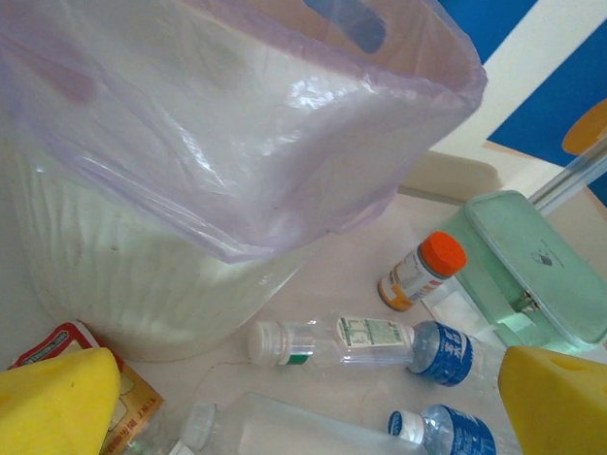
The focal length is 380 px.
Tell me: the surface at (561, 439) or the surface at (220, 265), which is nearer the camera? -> the surface at (561, 439)
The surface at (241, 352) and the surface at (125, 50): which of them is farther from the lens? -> The surface at (241, 352) is deeper.
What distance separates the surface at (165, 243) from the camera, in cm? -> Estimated at 18.0 cm.
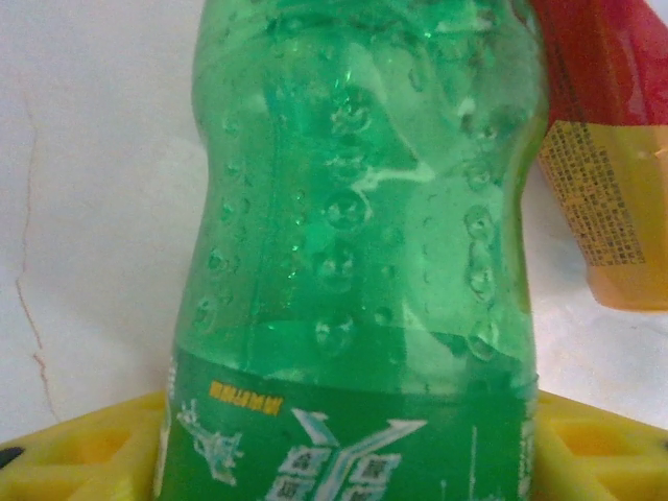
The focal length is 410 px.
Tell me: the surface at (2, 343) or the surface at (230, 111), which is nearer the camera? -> the surface at (230, 111)
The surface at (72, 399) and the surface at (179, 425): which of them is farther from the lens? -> The surface at (72, 399) is deeper.
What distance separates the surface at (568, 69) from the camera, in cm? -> Estimated at 8.9 cm.
